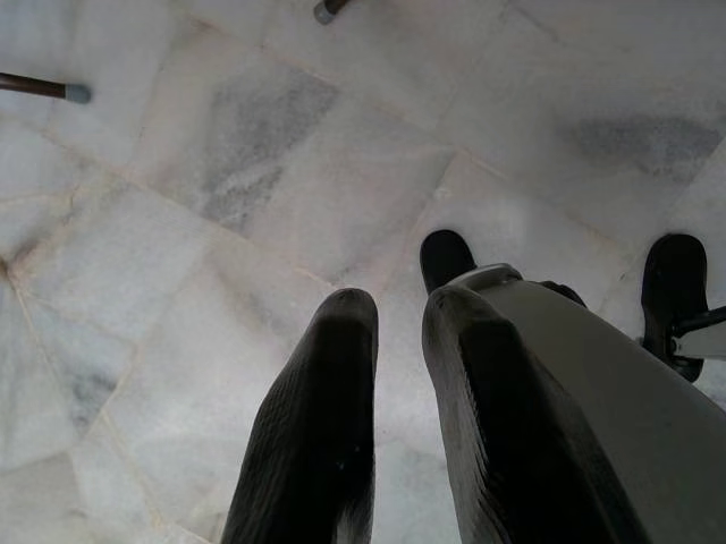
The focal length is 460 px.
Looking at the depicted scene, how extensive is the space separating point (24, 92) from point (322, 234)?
473 millimetres

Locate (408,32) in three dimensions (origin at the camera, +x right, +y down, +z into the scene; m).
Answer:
(0.060, -0.335, 0.647)

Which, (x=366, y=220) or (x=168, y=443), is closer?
(x=366, y=220)

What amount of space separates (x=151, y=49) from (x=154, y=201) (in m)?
0.23

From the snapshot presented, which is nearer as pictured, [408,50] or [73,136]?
[408,50]

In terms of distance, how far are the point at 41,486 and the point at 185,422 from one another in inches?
11.71

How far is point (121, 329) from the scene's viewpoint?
0.73m

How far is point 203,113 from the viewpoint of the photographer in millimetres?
689

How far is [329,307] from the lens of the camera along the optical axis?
0.283 feet

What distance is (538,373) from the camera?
0.07 m

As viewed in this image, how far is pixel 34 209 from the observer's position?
73.9 cm

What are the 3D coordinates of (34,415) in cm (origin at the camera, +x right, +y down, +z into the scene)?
(-55.8, 24.5, 77.1)

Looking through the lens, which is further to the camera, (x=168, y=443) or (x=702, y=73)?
(x=168, y=443)

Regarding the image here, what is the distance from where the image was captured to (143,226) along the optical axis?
715 millimetres

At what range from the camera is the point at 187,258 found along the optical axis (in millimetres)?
709

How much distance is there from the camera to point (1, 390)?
775mm

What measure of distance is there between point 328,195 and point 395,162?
107mm

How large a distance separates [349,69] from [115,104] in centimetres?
36.9

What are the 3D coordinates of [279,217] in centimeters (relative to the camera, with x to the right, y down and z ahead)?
(-12.8, -7.9, 68.4)

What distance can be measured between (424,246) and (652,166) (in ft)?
1.06

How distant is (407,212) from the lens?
0.66 metres
